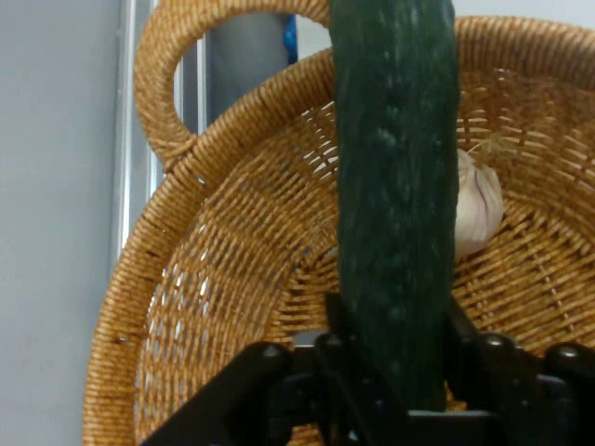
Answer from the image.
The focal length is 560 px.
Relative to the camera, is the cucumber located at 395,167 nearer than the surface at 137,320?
yes
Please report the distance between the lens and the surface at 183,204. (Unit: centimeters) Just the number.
24.8
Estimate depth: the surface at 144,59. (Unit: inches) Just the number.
8.2
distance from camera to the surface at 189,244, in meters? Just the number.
0.256
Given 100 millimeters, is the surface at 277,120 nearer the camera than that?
no
